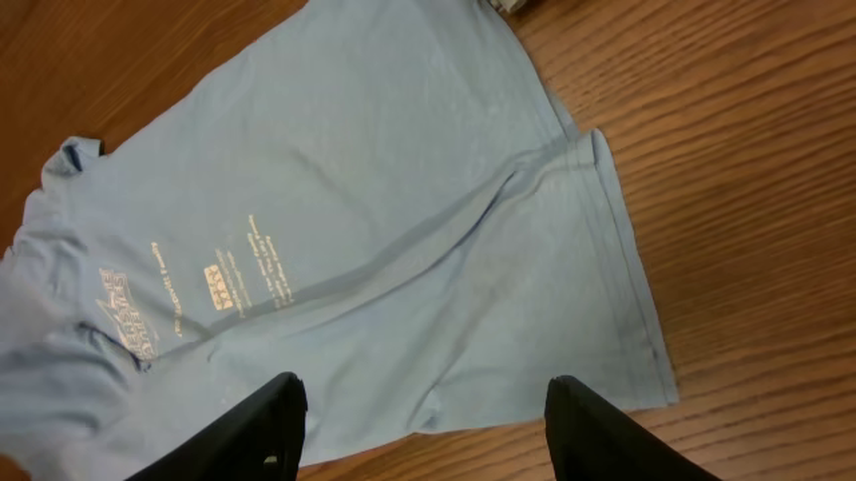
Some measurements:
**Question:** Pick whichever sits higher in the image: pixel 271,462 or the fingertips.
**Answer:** The fingertips

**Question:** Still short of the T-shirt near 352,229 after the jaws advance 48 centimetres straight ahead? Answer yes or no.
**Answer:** No

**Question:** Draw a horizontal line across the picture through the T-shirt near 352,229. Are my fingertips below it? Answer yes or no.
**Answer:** Yes

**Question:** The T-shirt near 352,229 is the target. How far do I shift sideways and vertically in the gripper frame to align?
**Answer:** Left 2.3 inches, then down 2.5 inches

